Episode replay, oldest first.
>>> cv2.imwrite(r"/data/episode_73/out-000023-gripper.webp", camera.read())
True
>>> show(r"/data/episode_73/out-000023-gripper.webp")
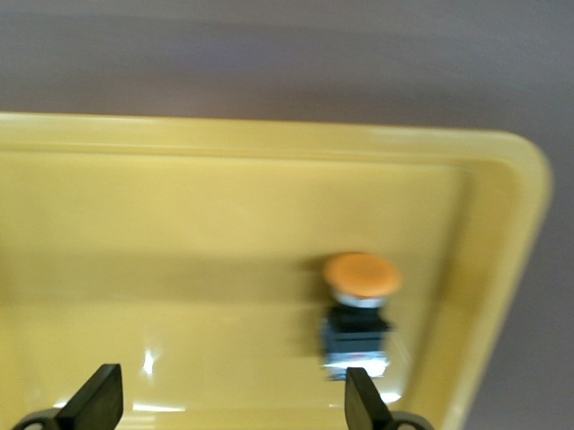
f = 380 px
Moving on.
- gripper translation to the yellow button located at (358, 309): 6.8 cm right; 1.0 cm up; 5.9 cm forward
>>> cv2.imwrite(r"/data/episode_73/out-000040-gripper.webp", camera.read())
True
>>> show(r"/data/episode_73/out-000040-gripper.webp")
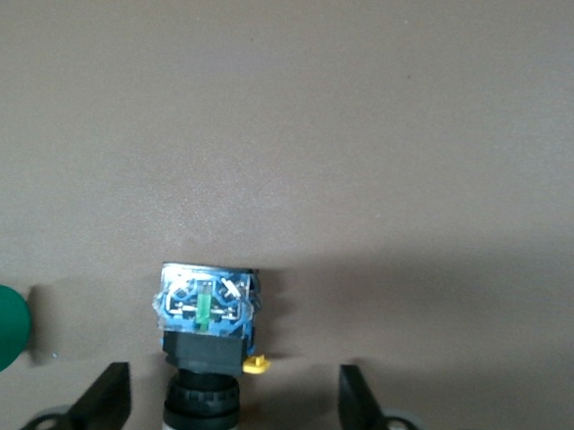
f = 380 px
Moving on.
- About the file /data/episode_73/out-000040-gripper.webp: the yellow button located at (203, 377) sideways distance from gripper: 1.1 cm left
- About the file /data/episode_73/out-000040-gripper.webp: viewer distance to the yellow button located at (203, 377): 13.8 cm
